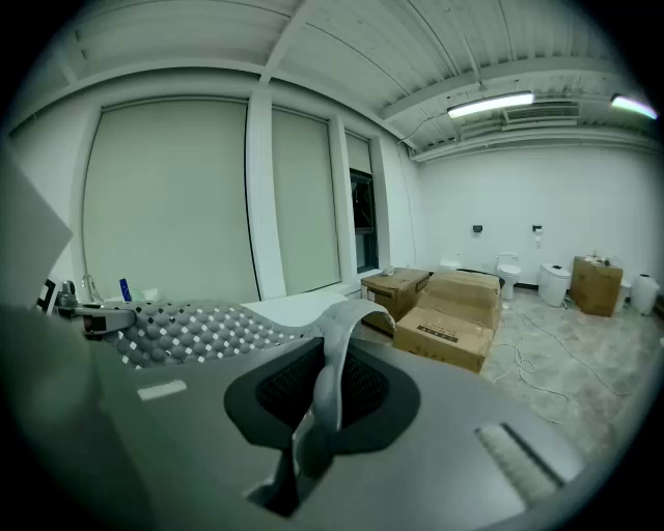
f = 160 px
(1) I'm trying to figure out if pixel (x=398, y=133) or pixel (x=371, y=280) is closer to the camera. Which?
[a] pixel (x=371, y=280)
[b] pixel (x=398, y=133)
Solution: [a]
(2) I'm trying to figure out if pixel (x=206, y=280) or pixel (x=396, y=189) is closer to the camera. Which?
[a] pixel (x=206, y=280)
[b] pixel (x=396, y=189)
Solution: [a]
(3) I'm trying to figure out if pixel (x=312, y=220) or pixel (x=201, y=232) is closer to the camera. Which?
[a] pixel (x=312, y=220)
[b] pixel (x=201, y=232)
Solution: [b]
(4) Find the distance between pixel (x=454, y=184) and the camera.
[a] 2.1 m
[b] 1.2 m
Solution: [a]
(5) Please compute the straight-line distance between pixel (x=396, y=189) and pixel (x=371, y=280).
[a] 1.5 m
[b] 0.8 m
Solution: [a]
